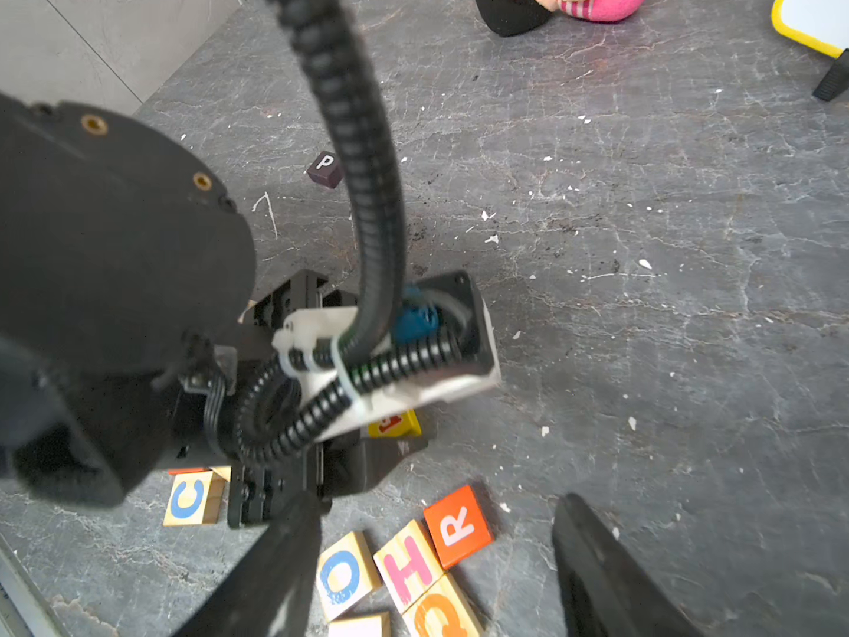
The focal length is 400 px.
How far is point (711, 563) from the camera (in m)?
0.196
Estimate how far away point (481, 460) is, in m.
0.244
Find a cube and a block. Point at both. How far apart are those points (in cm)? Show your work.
Cube: pixel (346, 571), depth ≈ 22.1 cm
Block: pixel (456, 520), depth ≈ 21.9 cm
Gap in the image plane ≈ 6.7 cm
Depth gap = 22.1 − 21.9 = 0.2 cm
Total distance = √(gap in the image plane² + depth gap²) = √(6.7² + 0.2²) = 6.7 cm
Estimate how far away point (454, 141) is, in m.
0.385
